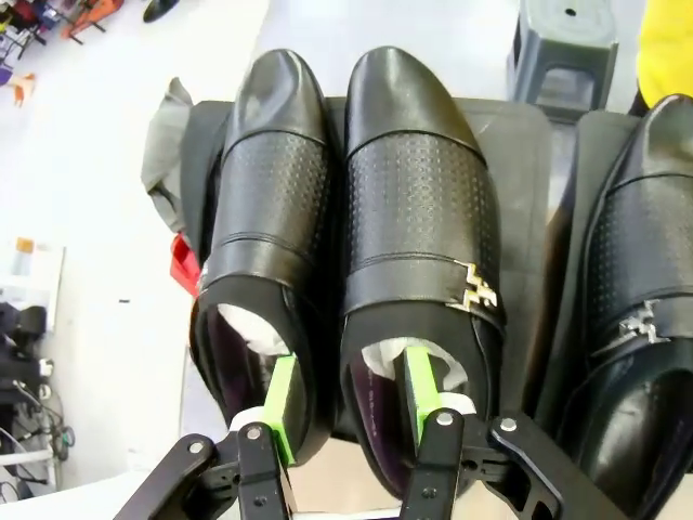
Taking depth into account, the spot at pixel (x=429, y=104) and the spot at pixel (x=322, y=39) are 169 cm apart.
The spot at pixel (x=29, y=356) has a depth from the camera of 192 cm.
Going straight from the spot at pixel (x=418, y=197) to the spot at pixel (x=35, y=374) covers 265 cm.
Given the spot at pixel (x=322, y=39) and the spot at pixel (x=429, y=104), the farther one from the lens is the spot at pixel (x=322, y=39).
